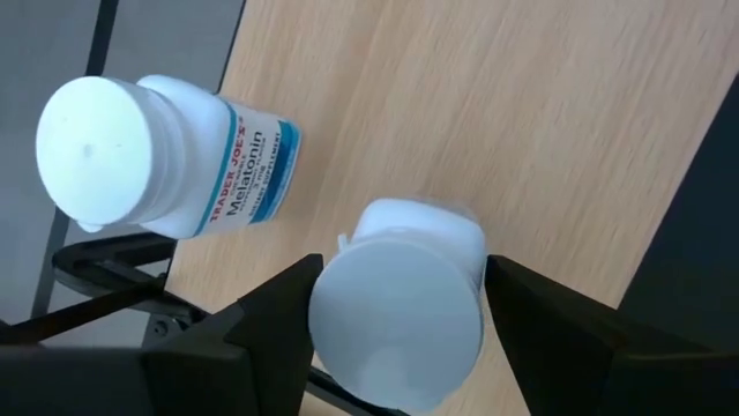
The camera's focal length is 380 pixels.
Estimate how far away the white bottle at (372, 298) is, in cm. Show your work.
Physical size ~ 3.7 cm
Endpoints: (313, 287), (482, 320)
Size in pixels = sqrt((482 - 313)**2 + (320 - 287)**2) = 172 px
Distance = focal length * physical size / size in pixels = 380 * 3.7 / 172 = 8.2 cm
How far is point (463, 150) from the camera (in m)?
0.15
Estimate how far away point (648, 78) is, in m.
0.14
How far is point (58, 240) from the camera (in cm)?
137.9
